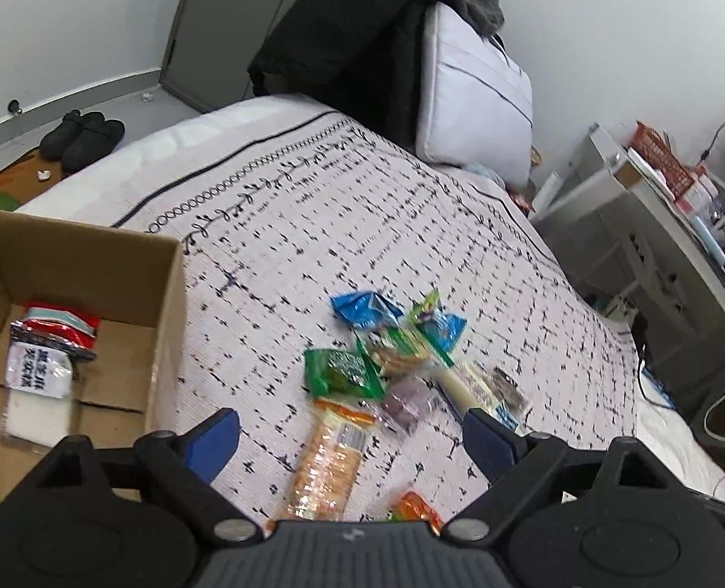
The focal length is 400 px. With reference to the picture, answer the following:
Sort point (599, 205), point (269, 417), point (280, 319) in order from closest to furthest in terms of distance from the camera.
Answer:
point (269, 417) < point (280, 319) < point (599, 205)

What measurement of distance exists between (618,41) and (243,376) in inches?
40.88

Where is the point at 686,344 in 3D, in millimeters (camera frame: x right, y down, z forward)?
(849, 115, 778)

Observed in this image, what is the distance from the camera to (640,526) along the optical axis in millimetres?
48

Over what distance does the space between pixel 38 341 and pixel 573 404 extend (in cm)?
51.5

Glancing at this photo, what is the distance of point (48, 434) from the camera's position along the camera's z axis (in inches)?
6.82

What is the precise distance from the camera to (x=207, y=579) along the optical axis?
0.04m

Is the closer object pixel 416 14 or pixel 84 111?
pixel 416 14

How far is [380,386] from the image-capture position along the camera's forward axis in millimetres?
295

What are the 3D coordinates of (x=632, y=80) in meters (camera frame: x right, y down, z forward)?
(0.644, -0.523, 0.687)

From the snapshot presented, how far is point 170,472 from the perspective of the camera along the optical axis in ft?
0.24

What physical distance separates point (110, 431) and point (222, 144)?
1.139 ft

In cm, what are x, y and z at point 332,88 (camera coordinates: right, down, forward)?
(-4.7, -33.4, 58.5)

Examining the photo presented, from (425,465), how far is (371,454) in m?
0.05

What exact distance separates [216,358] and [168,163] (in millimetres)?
233

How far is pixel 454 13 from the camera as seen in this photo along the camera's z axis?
0.54m

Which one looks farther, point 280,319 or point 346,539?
point 280,319

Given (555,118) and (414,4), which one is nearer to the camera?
(414,4)

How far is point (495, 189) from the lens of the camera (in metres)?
0.59

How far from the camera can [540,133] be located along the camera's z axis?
2.864 feet

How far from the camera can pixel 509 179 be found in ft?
2.45

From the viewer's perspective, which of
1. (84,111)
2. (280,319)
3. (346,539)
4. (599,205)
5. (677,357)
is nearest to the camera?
(346,539)

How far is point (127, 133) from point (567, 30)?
4.266 ft
